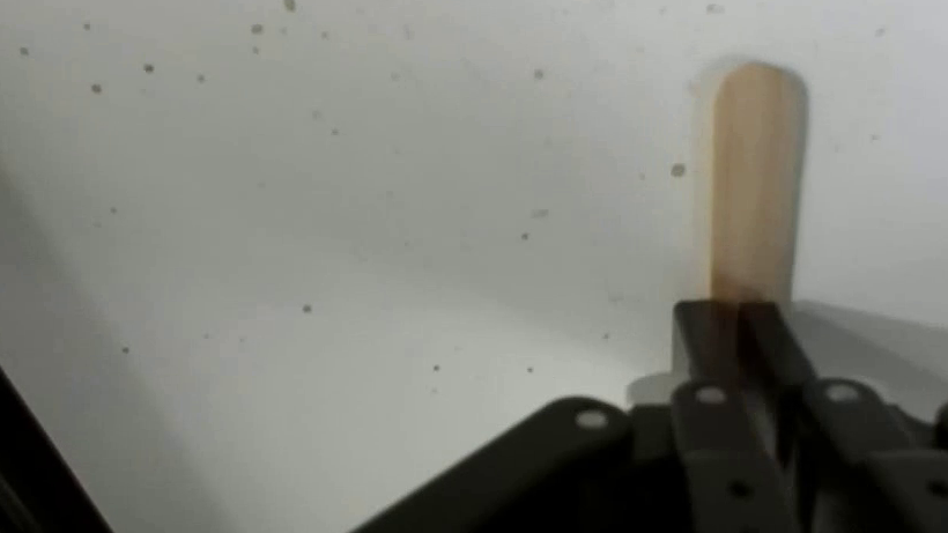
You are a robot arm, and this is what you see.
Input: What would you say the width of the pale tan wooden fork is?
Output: ~1.7 cm
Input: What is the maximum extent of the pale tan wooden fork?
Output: ~4.6 cm
